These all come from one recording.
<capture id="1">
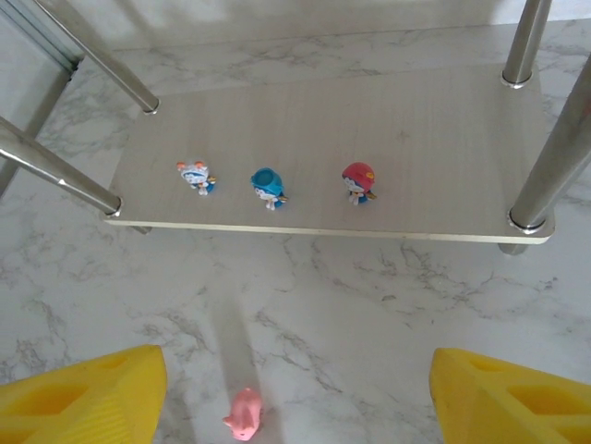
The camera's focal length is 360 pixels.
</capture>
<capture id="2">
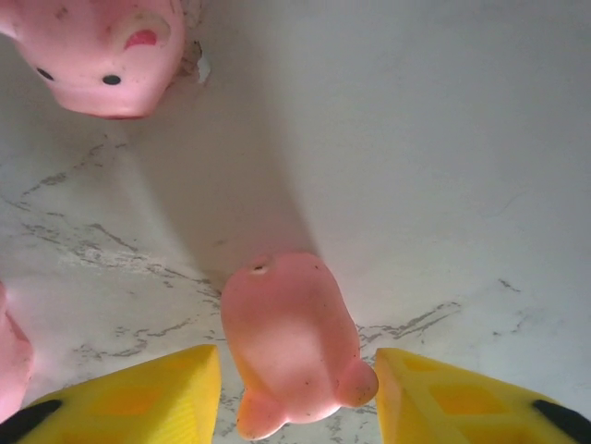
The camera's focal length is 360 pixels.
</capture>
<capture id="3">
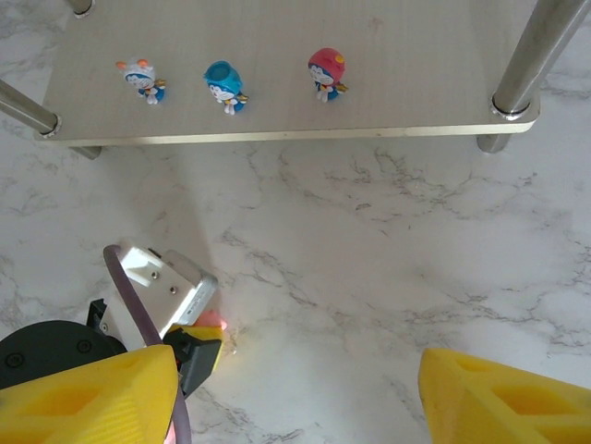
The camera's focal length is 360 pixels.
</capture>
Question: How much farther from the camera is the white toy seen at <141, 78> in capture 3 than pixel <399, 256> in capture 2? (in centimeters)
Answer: 24.0 centimetres

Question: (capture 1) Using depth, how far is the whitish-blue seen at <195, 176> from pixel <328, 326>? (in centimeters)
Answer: around 21.7 centimetres

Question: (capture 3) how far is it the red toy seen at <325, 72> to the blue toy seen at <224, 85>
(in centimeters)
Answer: around 8.6 centimetres

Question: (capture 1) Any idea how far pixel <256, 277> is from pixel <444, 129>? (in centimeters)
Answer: around 26.6 centimetres

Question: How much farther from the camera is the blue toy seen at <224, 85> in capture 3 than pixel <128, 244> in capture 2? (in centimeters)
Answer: 21.2 centimetres

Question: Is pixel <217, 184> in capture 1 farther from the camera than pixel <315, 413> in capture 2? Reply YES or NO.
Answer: YES

